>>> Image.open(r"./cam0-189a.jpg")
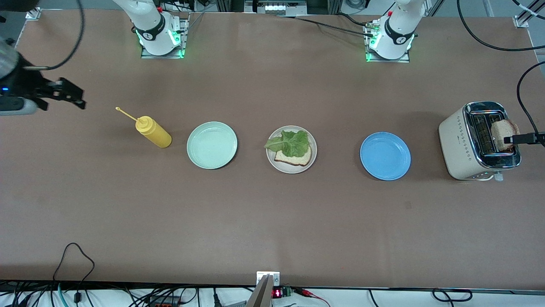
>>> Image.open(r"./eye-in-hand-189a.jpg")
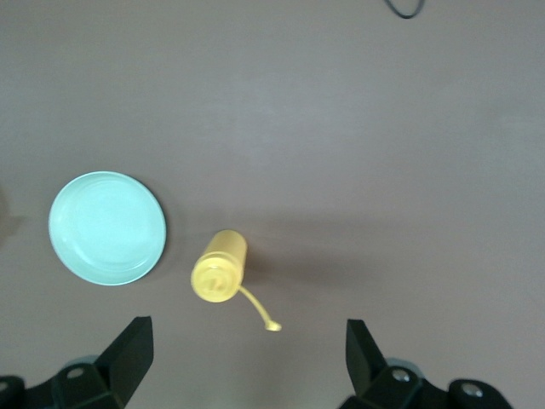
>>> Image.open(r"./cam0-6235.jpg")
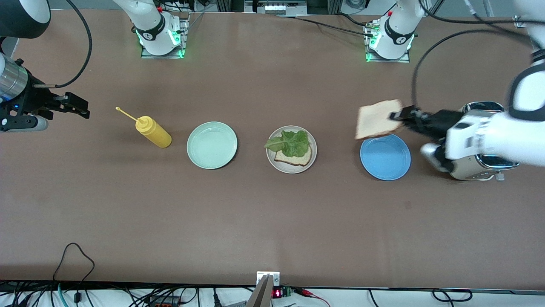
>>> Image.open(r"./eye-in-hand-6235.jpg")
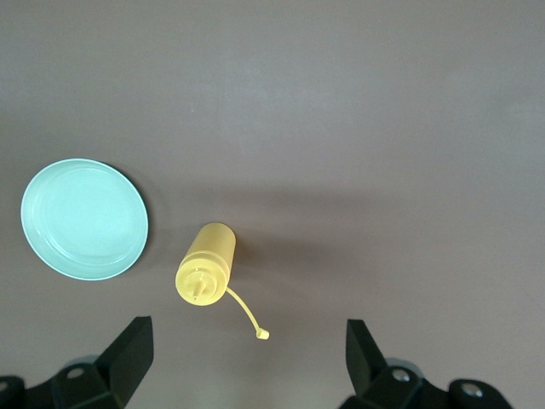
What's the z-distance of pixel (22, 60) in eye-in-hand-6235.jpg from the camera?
Approximately 493 millimeters
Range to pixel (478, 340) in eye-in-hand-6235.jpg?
Approximately 601 millimeters
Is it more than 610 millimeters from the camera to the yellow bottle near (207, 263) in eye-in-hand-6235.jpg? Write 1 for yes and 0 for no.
0
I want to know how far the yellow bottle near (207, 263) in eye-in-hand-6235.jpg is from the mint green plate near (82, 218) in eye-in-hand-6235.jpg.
Approximately 287 millimeters
